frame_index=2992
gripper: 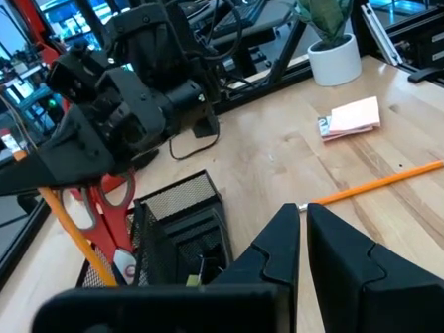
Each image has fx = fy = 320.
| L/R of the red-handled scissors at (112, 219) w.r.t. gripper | left |
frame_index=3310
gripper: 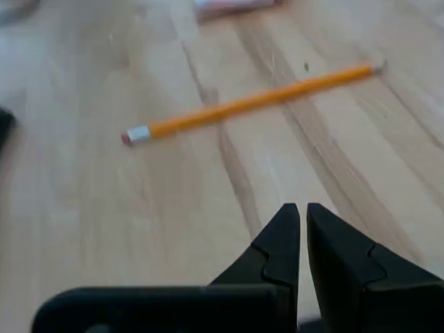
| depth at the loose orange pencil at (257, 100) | 22 centimeters |
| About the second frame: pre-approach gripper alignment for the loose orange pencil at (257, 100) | left 2 centimeters, then up 2 centimeters |
